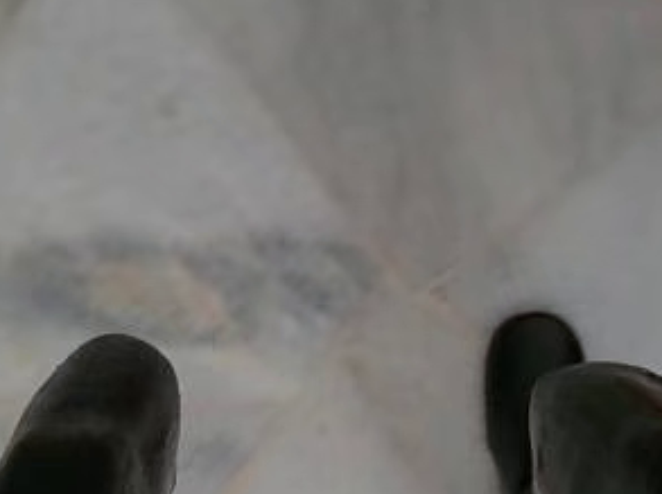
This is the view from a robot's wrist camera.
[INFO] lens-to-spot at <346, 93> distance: 655 mm
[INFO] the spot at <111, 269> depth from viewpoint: 662 mm
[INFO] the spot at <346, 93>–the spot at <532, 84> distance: 127 mm
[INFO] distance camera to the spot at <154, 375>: 97 mm
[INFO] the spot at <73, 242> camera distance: 665 mm
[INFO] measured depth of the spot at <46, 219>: 667 mm
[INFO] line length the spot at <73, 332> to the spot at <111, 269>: 55 mm
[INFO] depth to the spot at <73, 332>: 663 mm
